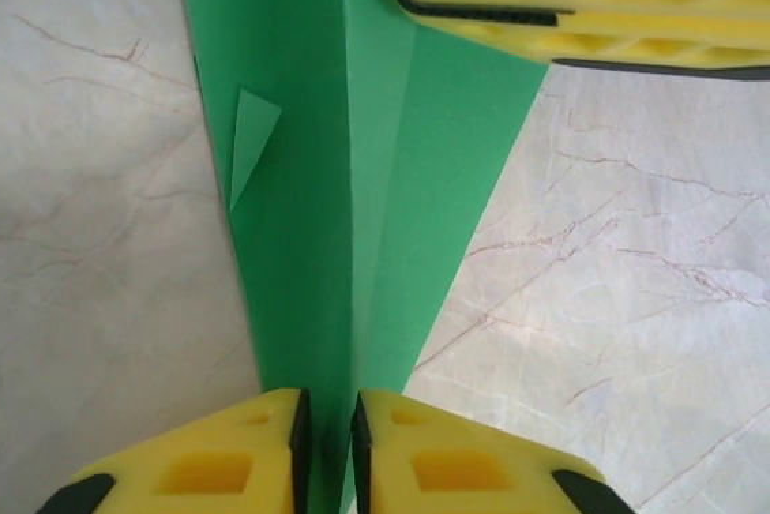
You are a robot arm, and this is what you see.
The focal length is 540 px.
Estimate the gripper-frame move that brings the fingertips to the green paper sheet seen at (371, 179). Reply in plain English.
0.8 cm to the right, 3.4 cm up and 2.5 cm forward, relative to the hand.
